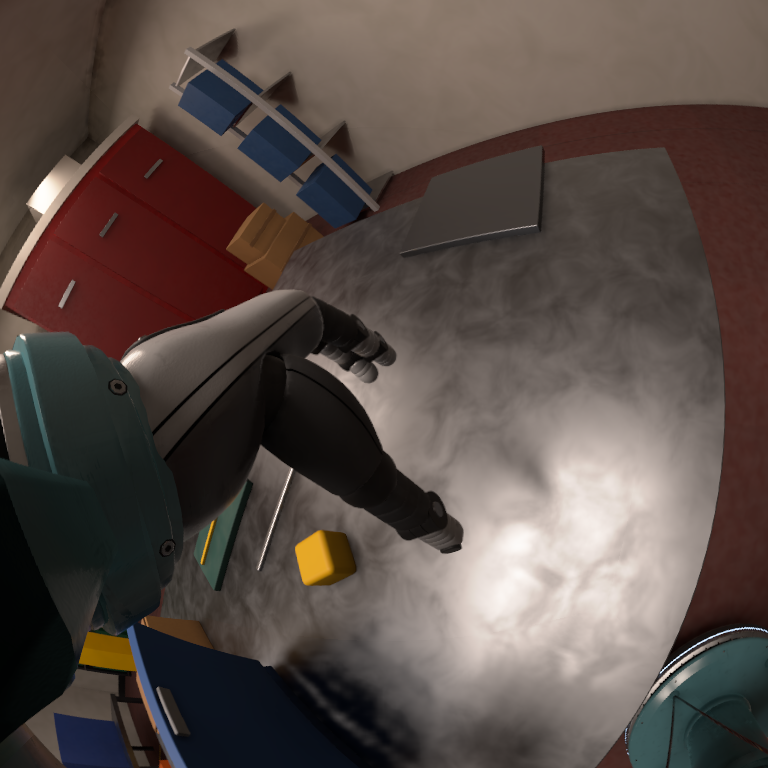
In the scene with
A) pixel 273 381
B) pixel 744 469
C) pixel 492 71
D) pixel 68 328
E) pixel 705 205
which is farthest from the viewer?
pixel 68 328

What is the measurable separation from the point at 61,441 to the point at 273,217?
3.285m

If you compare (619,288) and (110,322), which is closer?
(619,288)

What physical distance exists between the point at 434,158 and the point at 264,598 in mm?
3171

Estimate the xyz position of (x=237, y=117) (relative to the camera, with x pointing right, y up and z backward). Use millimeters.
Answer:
(-1142, 2078, -1771)

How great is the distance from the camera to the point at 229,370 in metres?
0.068

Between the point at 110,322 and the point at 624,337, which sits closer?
the point at 624,337

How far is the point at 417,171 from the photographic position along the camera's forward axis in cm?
250.4

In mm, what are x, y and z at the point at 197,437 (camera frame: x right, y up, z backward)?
(-36, -10, -55)

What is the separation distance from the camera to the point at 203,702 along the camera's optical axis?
0.184 metres

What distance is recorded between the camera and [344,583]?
0.365 m

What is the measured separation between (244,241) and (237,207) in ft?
3.339

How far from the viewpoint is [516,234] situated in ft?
1.357

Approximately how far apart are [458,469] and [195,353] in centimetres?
31.8

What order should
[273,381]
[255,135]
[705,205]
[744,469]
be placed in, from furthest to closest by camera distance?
[255,135], [705,205], [744,469], [273,381]

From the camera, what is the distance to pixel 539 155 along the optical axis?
43.1 centimetres

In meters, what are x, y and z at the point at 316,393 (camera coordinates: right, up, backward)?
(-0.018, -0.003, -0.086)

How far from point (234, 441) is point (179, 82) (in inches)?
128.19

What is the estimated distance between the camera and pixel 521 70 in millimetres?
1349

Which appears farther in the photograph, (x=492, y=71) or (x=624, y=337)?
(x=492, y=71)

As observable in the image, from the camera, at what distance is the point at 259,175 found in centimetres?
319.6

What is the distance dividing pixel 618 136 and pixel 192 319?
12.990 feet

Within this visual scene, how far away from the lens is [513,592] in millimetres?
244
